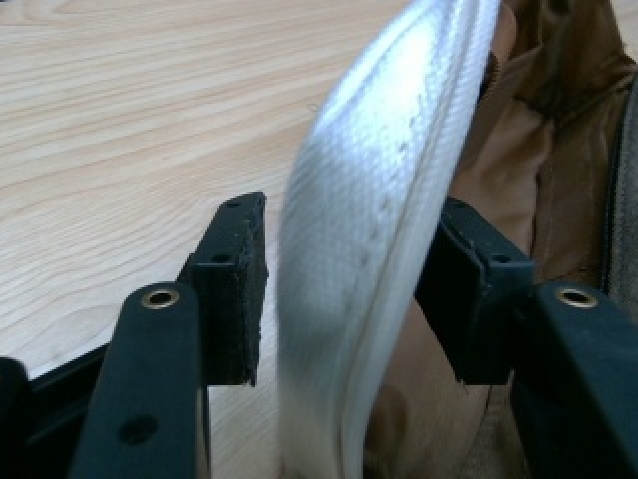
Q1. Guess how far the spot at pixel [513, 140] is from the lens. Report lengths in mm. Roughly is fine. Digits only.
A1. 211

Q2. Where along the depth axis is the spot at pixel [90, 126], counting from the camera (mm)? Roughly is fine. Digits only.
A2. 176

Q3. Q: distance between the spot at pixel [435, 428] and the spot at pixel [555, 316] (mm)? Roughly is fine. Digits only.
A3. 73

Q4. Check whether the distance from the camera to the spot at pixel [435, 428] is below 170 mm.
A4. yes

Q5. From where this photo was taken, how far away is the spot at pixel [112, 230] (mm)? Roughly is fine. Digits only.
A5. 149

Q6. Now determine: the spot at pixel [62, 286] or the spot at pixel [34, 54], which is farther from the camera?
A6. spot at pixel [34, 54]

Q7. In this photo, does the spot at pixel [555, 316] lie less than 30 mm from the point the shot was taken from?
A7. no

